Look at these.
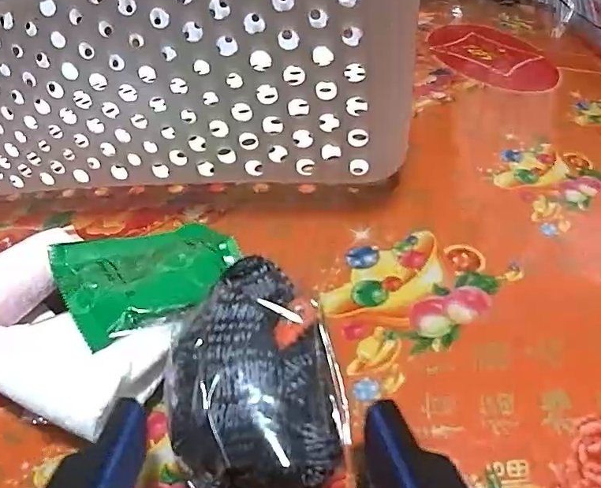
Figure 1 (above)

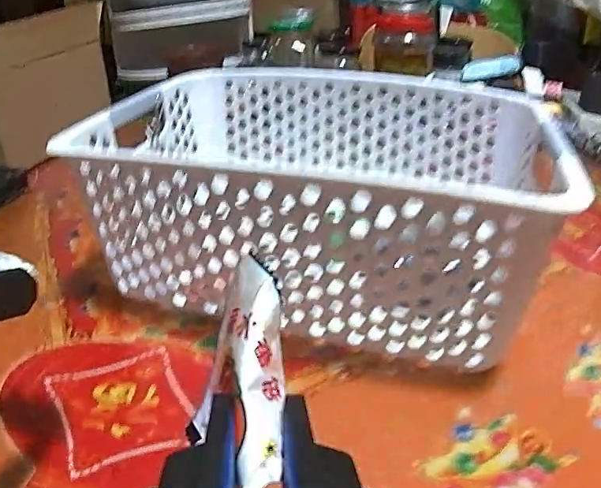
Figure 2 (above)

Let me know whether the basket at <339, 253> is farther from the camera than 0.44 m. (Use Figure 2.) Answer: nope
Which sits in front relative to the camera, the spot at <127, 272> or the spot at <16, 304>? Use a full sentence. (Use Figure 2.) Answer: Measured from the camera, the closer of the spot at <127, 272> and the spot at <16, 304> is the spot at <16, 304>.
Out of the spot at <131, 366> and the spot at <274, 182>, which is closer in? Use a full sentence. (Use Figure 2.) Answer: Between the spot at <131, 366> and the spot at <274, 182>, the lens is nearest to the spot at <274, 182>.
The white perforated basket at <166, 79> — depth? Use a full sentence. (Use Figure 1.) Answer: From where the picture was taken, the white perforated basket at <166, 79> is about 0.183 m away.
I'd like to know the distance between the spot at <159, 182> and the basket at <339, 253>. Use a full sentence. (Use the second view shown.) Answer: The estimated distance from the basket at <339, 253> to the spot at <159, 182> is 0.100 m.
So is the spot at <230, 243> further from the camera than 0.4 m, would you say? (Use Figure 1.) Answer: nope
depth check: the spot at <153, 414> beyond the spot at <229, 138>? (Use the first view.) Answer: nope
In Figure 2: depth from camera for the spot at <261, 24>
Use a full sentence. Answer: Relative to the camera, the spot at <261, 24> sits at a depth of 1.074 m.
